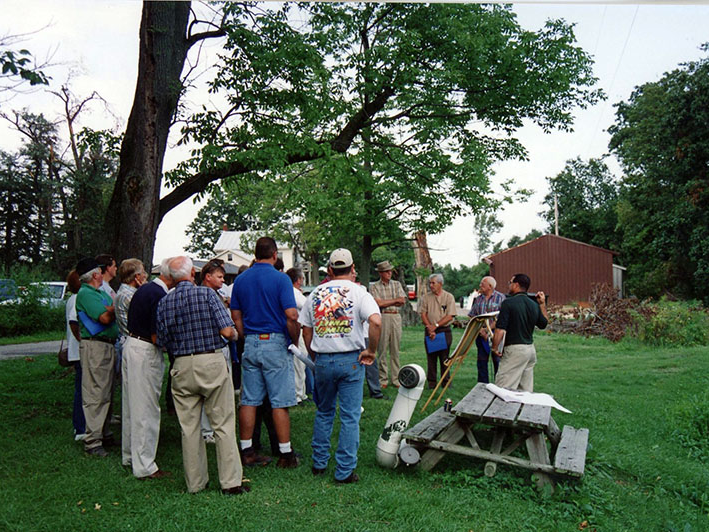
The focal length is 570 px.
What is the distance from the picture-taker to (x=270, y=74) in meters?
7.51

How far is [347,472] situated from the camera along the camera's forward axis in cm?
443

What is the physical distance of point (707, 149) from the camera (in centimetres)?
2444

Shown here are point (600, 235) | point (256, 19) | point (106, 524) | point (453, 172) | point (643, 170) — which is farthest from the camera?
point (600, 235)

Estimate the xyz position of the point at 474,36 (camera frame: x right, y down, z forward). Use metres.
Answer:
(2.06, -3.94, 9.77)

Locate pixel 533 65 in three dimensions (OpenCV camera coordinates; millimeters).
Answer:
(3241, -3629, 10287)

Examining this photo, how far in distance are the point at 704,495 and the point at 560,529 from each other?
1.71 metres

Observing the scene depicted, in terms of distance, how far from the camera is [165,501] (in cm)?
399

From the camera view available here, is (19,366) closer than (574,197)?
Yes

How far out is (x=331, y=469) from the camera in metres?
4.73

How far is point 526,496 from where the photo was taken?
14.4ft

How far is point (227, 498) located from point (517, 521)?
6.71ft

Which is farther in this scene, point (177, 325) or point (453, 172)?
point (453, 172)

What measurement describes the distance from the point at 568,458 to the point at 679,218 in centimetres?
2554

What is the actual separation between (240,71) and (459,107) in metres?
4.71

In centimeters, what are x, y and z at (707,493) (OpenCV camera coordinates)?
(301, 194, 483)

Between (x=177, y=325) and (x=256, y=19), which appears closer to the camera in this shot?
(x=177, y=325)

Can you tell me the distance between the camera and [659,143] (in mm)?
27554

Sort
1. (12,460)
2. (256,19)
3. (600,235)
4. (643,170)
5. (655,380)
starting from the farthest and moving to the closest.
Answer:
(600,235), (643,170), (655,380), (256,19), (12,460)

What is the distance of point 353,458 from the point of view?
14.6ft

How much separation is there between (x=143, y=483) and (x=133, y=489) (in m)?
0.13

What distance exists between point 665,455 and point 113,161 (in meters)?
9.58

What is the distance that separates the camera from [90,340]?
5.06 metres
